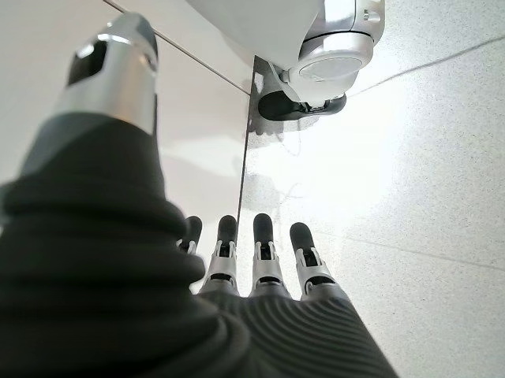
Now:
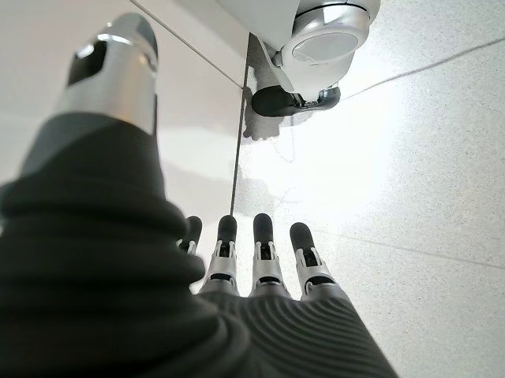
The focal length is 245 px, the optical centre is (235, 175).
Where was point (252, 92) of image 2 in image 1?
[259, 96]
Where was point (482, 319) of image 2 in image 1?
[485, 320]
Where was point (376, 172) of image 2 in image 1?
[382, 175]
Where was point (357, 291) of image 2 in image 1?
[362, 292]
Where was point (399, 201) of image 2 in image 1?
[404, 204]
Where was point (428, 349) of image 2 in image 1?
[431, 348]
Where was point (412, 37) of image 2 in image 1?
[418, 42]
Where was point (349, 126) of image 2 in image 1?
[354, 130]
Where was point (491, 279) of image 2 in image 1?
[495, 281]
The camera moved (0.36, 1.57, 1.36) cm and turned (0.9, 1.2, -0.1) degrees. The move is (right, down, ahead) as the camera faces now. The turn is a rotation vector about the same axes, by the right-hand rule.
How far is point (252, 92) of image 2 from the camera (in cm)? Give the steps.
Match in image 1: (259, 96)
Lens distortion: small
Corrected for the turn = (259, 96) rotated by (-0.9, -1.2, 0.1) degrees = (254, 100)
Disparity in y = 100 - 92 = 8 px, too small to triangulate
Depth by eye ≈ 55.4 cm
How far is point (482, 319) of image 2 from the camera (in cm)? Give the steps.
Match in image 1: (485, 320)
Lens distortion: too large to triangulate
Depth by eye ≈ 49.6 cm
